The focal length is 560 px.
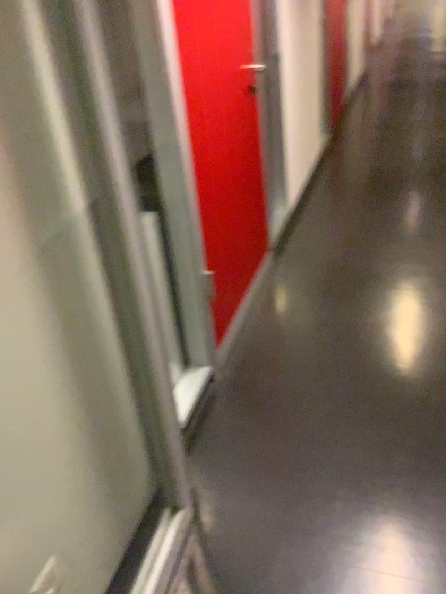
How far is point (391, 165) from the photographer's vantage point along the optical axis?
427 centimetres

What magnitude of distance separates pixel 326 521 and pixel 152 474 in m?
0.54

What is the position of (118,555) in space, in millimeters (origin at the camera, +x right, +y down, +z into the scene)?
(-282, 696, 1535)

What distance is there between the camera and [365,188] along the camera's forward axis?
3.93 meters

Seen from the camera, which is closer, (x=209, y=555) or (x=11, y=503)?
(x=11, y=503)

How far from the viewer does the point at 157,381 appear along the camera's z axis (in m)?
1.47

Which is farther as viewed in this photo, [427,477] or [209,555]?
[427,477]

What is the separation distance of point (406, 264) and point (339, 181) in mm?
1354

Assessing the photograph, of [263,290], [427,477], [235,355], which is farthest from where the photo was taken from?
[263,290]

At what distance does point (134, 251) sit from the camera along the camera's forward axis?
1.26 metres

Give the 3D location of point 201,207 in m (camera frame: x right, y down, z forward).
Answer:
(-0.07, -0.31, 1.92)

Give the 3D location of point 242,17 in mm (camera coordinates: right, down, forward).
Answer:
(77, -1067, 2101)

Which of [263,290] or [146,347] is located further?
[263,290]

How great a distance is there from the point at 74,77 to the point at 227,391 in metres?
1.41

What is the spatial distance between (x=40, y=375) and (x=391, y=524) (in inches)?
44.3

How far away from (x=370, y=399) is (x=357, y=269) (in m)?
1.00

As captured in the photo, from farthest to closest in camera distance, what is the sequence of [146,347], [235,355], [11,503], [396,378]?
[235,355], [396,378], [146,347], [11,503]

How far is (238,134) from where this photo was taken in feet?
7.19

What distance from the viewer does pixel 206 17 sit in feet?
5.89

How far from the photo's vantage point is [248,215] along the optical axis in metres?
2.40

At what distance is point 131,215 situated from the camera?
122cm

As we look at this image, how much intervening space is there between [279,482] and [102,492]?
2.13 feet

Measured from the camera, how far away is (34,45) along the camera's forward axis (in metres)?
1.03
